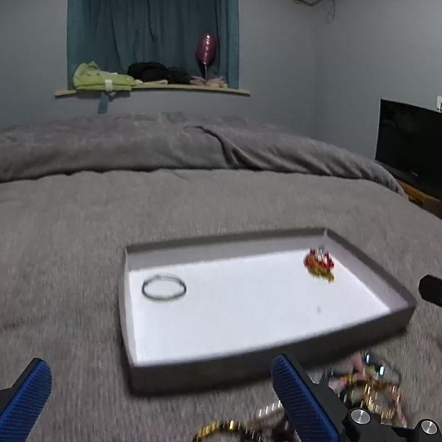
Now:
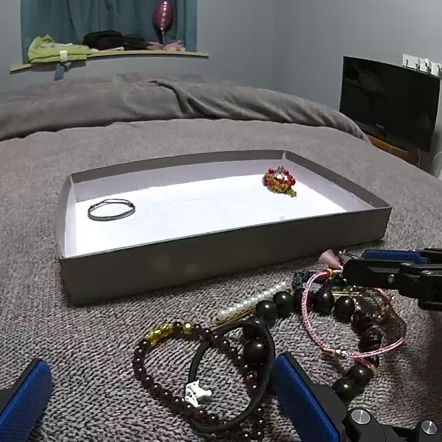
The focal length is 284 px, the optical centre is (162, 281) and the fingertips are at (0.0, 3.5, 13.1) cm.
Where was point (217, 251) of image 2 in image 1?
[264, 361]
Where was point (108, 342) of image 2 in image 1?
[166, 434]
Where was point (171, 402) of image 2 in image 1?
out of view
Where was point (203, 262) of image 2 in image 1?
[248, 368]
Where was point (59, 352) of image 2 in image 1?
out of view
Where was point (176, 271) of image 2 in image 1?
[227, 375]
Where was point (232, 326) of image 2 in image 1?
[265, 426]
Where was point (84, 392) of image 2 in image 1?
out of view
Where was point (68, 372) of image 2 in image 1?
out of view
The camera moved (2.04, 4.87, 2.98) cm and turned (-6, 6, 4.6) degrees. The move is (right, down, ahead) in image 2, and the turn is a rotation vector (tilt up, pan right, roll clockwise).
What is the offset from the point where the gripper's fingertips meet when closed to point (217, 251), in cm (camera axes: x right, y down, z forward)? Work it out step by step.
Match in image 1: (264, 361)
Lens distortion: too large to triangulate
Estimated depth ≈ 16.7 cm
Right of the camera = (x − centre x) × depth / focal length = (217 − 162) × 16.7 / 284 = 3.2 cm
Down from the camera = (y − centre y) × depth / focal length = (251 − 281) × 16.7 / 284 = -1.8 cm
Offset = (right, down, depth) − fingertips = (3.2, -1.8, 16.7) − (0.0, 3.5, 13.1) = (3.2, -5.3, 3.6) cm
Is that point where the fingertips would close? no
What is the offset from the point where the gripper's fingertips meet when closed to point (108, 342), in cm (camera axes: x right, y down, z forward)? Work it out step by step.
Match in image 1: (166, 434)
Lens distortion: too large to triangulate
Estimated depth ≈ 14.1 cm
Right of the camera ≈ -2.8 cm
Down from the camera ≈ 3.2 cm
Offset = (right, down, depth) − fingertips = (-2.8, 3.2, 14.1) − (0.0, 3.5, 13.1) = (-2.8, -0.3, 1.0) cm
Is that point where the fingertips would close? maybe
